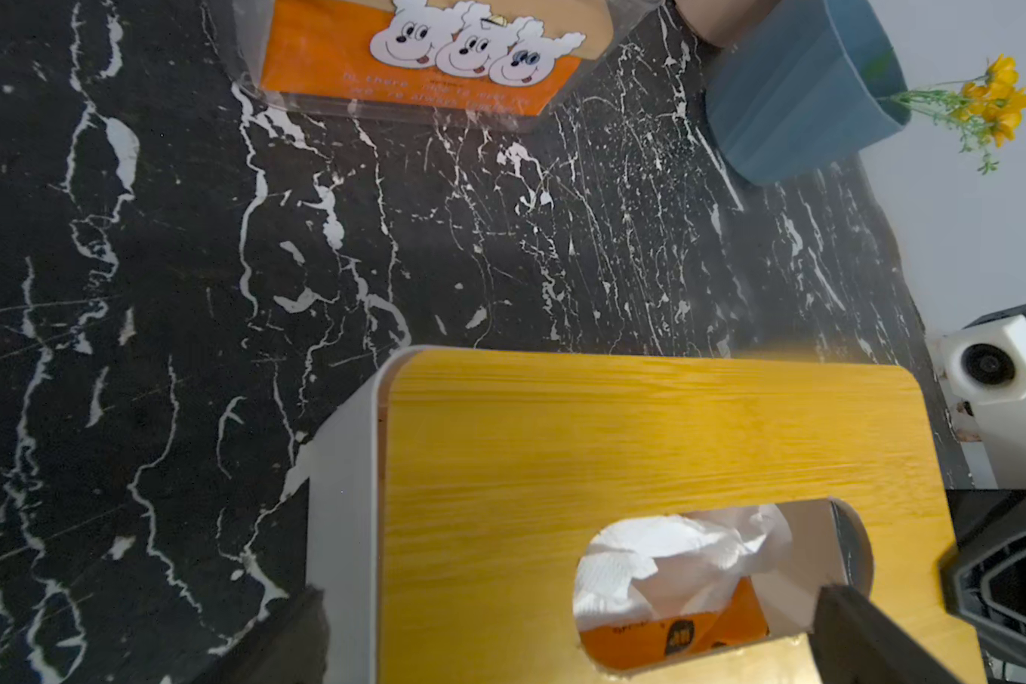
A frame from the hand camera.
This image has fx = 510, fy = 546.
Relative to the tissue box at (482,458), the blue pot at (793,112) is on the right in the image.
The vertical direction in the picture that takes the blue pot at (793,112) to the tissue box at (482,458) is down.
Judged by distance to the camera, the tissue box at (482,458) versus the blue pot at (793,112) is closer.
